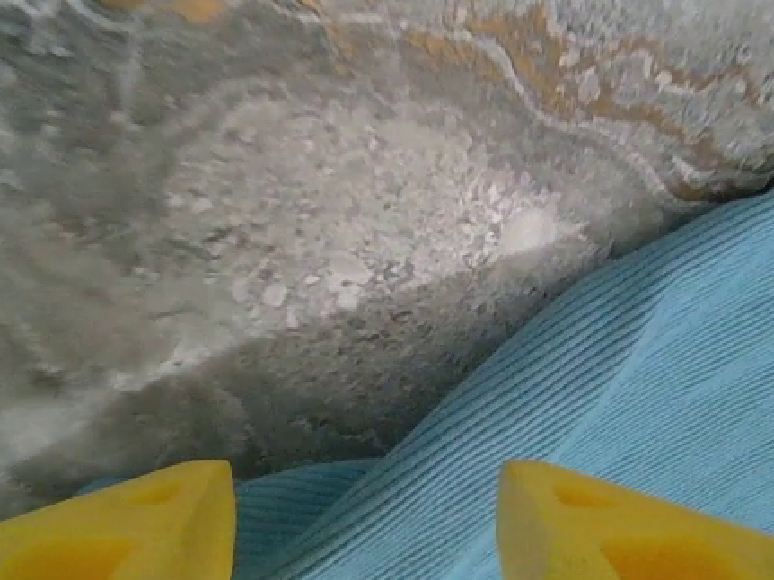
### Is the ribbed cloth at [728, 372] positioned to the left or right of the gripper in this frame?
right

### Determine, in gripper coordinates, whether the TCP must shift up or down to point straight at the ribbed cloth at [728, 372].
down

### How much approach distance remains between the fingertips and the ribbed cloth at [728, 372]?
6.1cm

